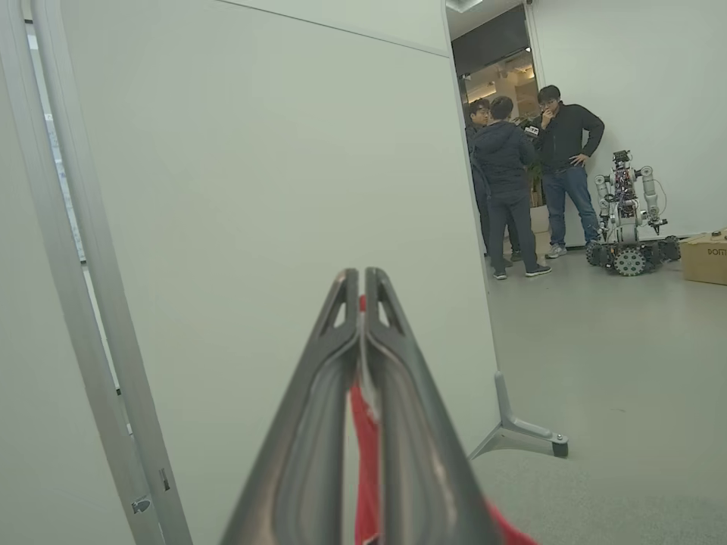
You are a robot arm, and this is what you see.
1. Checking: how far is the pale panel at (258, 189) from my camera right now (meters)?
0.666
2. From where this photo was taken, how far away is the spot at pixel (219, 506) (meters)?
0.606
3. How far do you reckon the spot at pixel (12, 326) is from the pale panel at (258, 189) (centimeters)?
40.3
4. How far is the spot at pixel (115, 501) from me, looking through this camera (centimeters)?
49.3
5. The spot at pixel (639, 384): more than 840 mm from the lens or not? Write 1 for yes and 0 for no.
1
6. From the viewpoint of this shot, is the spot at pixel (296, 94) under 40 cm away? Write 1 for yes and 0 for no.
0
